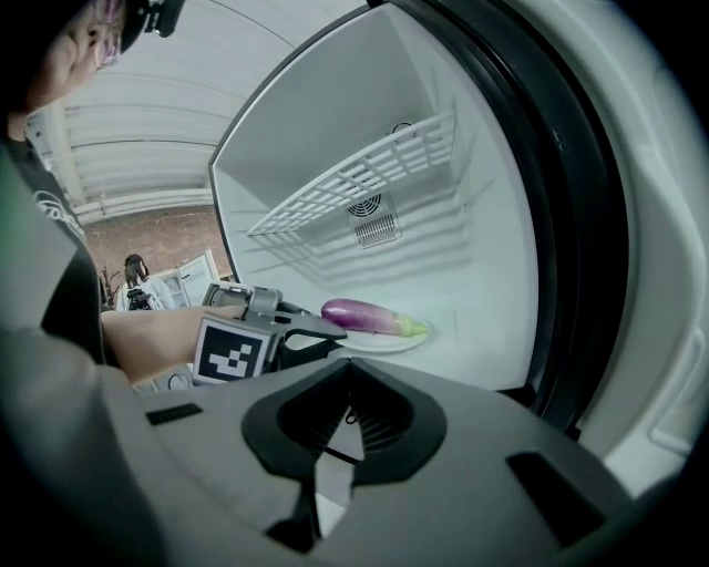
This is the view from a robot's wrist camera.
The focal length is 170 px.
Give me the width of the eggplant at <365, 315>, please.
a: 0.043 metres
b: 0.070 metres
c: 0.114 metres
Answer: a: 0.043 metres
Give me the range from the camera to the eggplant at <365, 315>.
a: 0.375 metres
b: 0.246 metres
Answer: b: 0.246 metres
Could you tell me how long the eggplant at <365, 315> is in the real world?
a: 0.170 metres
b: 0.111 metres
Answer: a: 0.170 metres
